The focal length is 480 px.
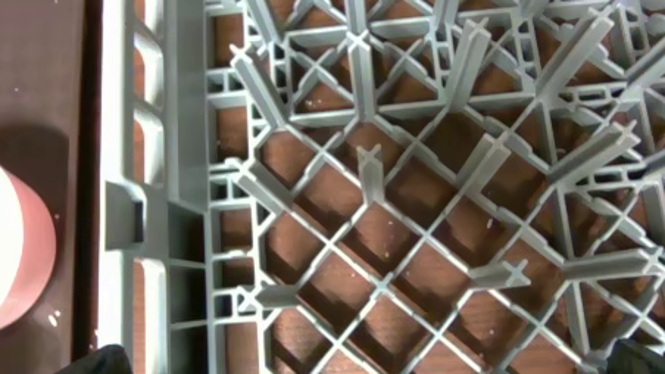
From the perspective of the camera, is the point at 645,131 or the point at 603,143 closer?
the point at 603,143

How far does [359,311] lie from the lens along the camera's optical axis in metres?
0.27

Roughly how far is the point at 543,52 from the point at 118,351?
283 mm

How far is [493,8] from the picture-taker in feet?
0.98

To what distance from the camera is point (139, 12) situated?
257 millimetres

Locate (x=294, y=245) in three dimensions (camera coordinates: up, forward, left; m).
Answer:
(-0.034, 0.283, 0.022)

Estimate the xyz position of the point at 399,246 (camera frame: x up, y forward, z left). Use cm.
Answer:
(-3.5, 27.7, -3.9)

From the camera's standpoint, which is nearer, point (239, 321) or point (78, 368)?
point (78, 368)

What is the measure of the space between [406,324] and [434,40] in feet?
0.56

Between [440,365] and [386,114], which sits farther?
[386,114]

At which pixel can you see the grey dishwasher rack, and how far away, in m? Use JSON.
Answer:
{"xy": [372, 180], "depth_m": 0.221}

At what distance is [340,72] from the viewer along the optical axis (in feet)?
0.99

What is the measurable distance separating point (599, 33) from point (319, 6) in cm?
16.6

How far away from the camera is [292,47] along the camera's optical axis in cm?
30.0

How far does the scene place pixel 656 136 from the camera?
0.27 metres

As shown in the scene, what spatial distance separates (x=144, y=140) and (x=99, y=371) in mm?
178

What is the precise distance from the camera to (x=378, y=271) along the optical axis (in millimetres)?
276

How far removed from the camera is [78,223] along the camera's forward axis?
0.30 m
